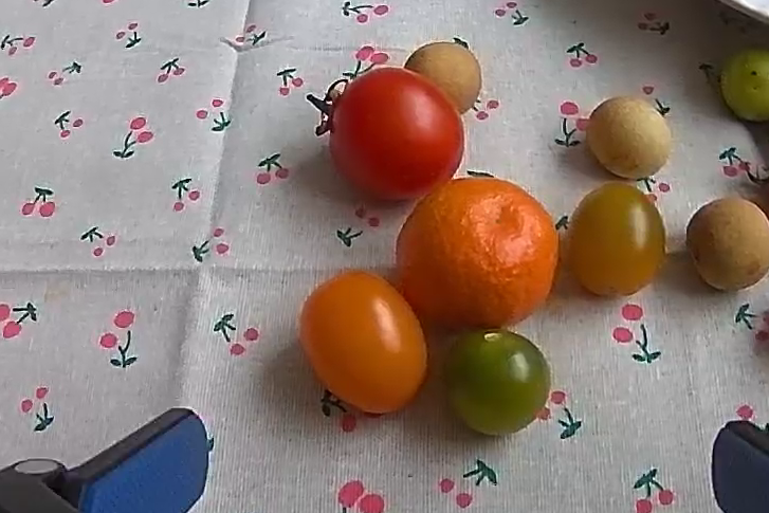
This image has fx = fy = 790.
- In the camera image, the red tomato at x=392, y=126 is present on which side of the small fruit at x=728, y=236: left or right?
- left
- Does a band rising from the image's bottom edge touch the red tomato at x=392, y=126 before it touches the small fruit at x=728, y=236?
- no
- If I want a cropped picture showing the small fruit at x=728, y=236 without the large orange mandarin at x=475, y=250, should I cut from the left or right side?
- left
